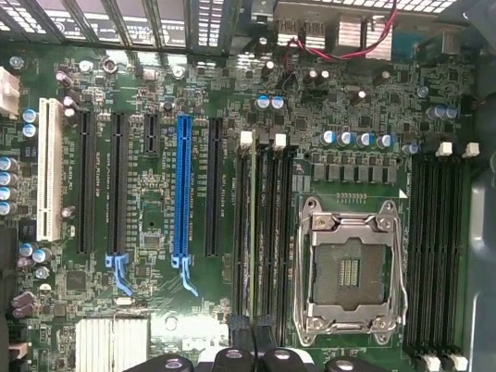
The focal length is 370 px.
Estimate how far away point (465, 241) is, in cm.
26.5
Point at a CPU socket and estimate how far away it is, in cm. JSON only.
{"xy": [350, 291], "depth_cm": 25.3}
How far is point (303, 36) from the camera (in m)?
0.233
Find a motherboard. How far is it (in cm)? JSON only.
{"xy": [190, 194], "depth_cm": 24.2}
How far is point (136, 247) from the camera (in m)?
0.240
